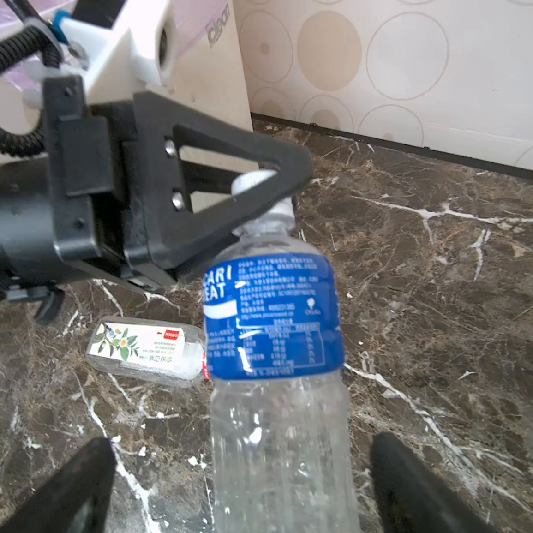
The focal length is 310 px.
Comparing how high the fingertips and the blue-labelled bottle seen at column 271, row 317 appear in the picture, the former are lower.
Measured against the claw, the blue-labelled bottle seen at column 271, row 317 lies right.
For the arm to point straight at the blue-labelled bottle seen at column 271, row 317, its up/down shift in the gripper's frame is 1 in up.
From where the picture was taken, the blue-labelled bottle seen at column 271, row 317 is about 5 in away.
